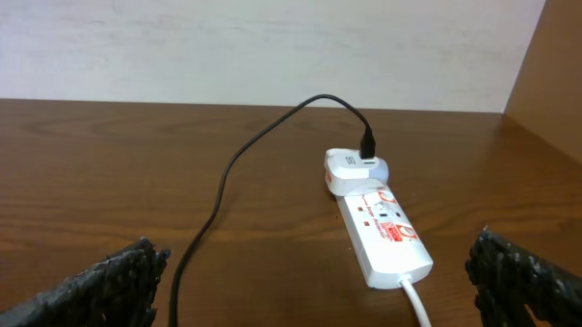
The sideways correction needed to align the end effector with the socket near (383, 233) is 2.9 in right.
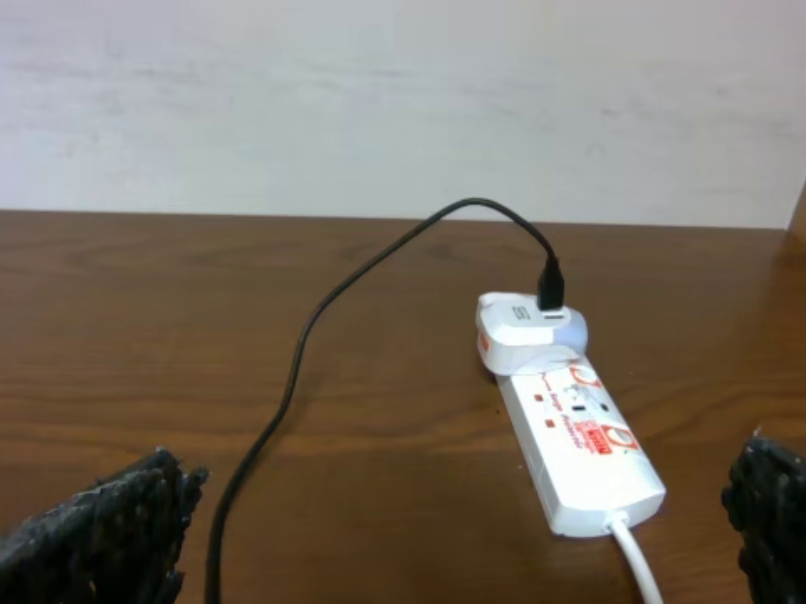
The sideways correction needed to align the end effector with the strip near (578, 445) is 2.9 in right.
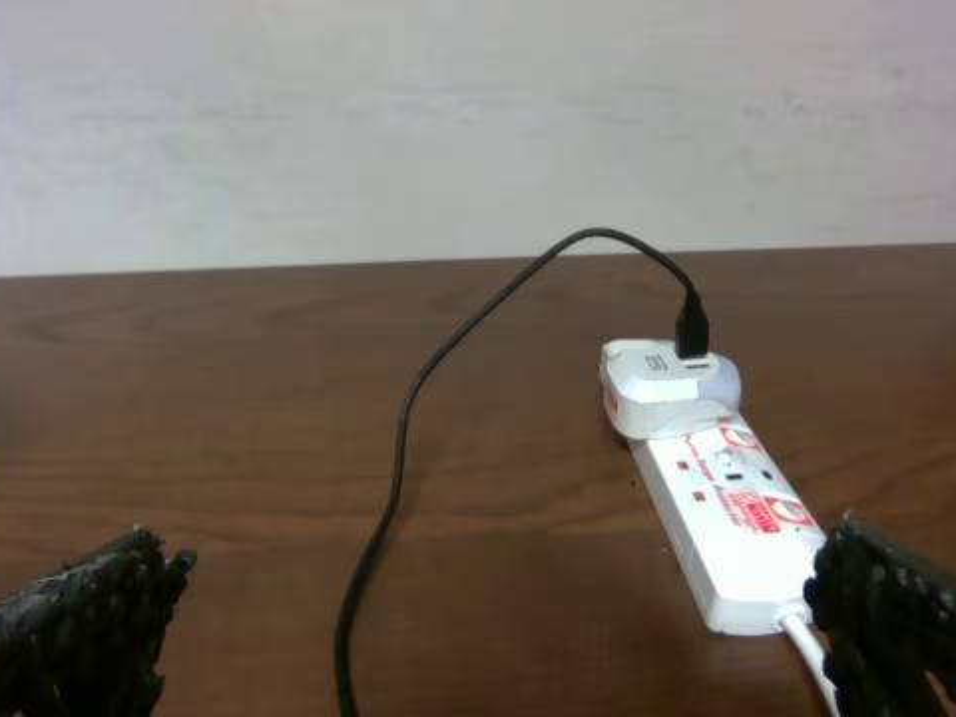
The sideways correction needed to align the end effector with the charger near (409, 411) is 1.8 in left.
